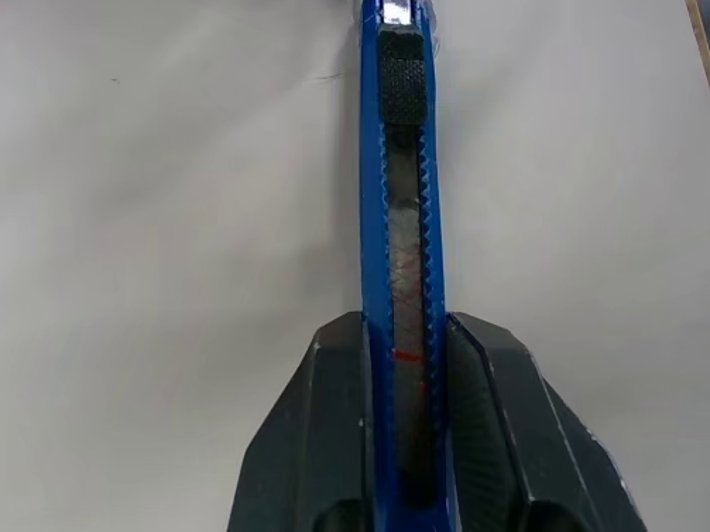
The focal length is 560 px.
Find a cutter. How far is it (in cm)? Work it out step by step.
Location: (401, 237)
Endpoints: (361, 279), (443, 275)
Size in pixels = sqrt((443 - 361)**2 + (279 - 275)**2) = 82 px
Physical size ~ 1.4 cm
Distance from the camera = focal length * physical size / size in pixels = 560 * 1.4 / 82 = 9.6 cm
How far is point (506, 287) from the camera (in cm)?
11.0
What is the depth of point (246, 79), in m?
0.115
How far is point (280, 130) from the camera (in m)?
0.112
